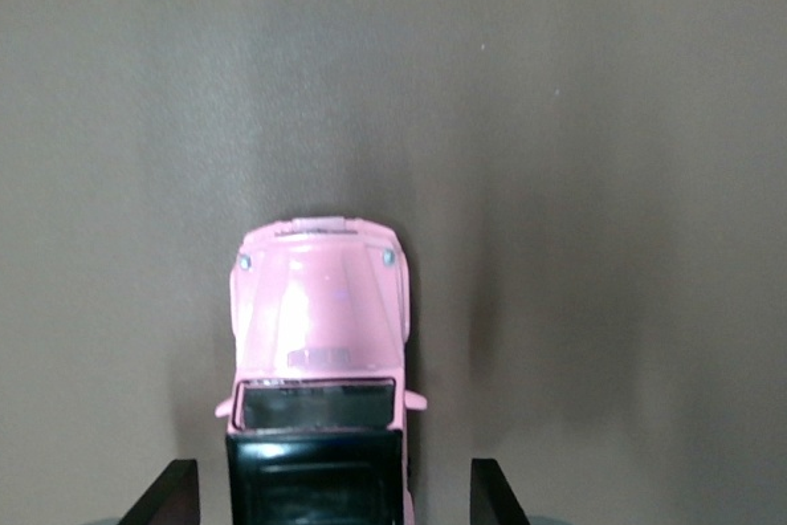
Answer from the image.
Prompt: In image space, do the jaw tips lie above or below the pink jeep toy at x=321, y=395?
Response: below

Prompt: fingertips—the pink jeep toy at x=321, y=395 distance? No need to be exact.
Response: 5 centimeters

